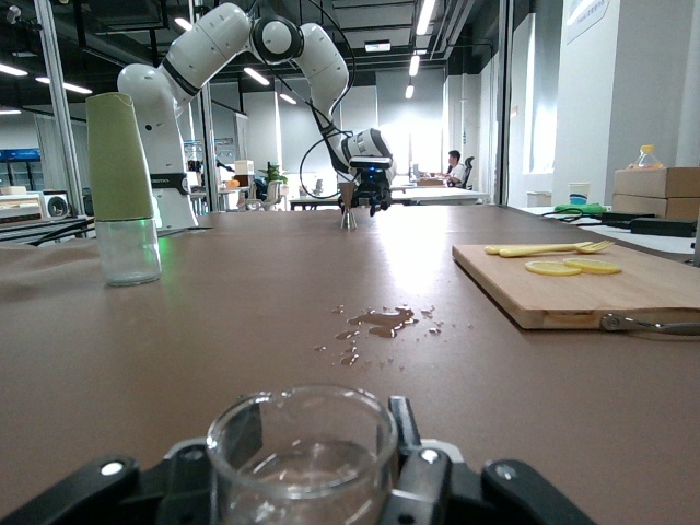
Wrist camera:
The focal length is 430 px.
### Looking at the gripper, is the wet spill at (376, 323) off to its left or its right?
right

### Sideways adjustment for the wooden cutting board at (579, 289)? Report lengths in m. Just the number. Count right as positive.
0.223

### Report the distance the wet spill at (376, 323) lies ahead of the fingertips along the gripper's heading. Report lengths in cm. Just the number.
20.6

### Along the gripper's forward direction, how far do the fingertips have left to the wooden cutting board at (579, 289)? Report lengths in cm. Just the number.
22.8

